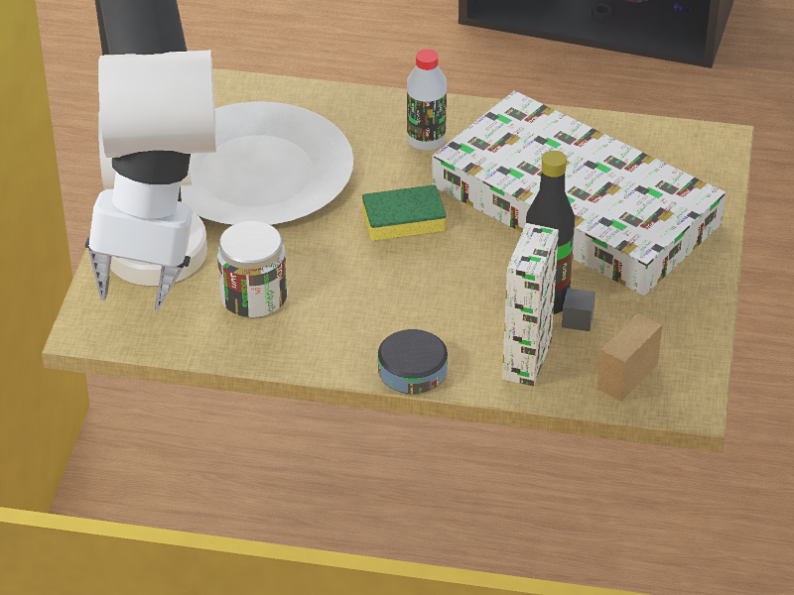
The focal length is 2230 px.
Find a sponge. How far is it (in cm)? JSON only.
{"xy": [403, 212], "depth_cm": 291.2}
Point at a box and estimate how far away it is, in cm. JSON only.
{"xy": [529, 303], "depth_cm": 262.7}
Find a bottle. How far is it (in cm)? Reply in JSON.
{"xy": [426, 102], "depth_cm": 299.7}
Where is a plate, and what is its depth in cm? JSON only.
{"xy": [268, 165], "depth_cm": 302.3}
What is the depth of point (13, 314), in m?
3.252
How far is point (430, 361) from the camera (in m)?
2.699
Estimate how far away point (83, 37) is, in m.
4.503
